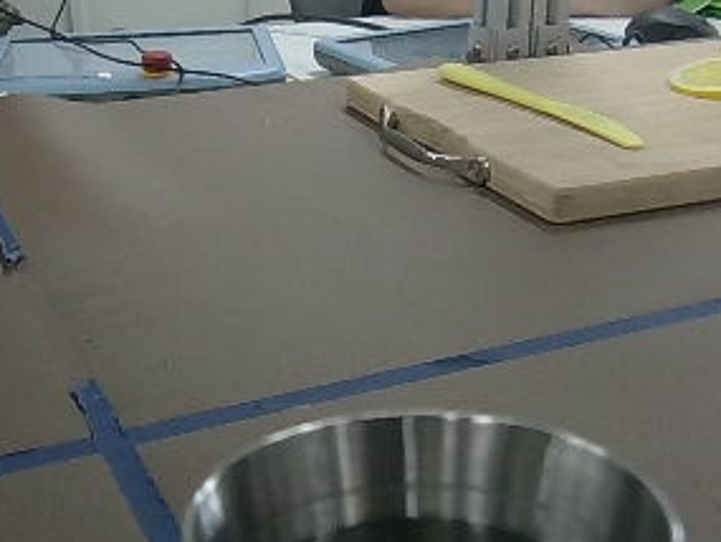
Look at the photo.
Measured from the camera, point (681, 178) is 554 millimeters away.
The camera's distance to point (464, 120) is greater than its distance to point (137, 434) by 270 millimeters.
The depth at point (99, 457) is 355 millimeters.
